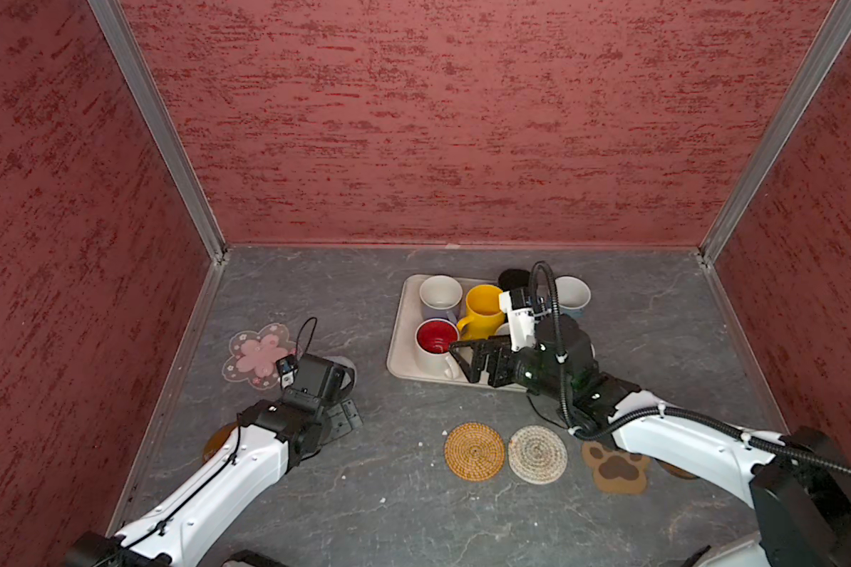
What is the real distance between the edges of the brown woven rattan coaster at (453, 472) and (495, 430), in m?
0.11
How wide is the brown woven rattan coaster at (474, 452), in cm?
10.2
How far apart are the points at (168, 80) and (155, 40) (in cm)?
7.1
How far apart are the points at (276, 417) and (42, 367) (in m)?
0.39
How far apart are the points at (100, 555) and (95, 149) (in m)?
0.68
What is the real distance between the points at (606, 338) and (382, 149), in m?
0.61
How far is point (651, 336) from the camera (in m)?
1.08
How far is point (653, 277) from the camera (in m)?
1.19
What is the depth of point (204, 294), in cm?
121.3
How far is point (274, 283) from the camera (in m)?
1.18
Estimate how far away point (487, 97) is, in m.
0.96
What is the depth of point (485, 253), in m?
1.23
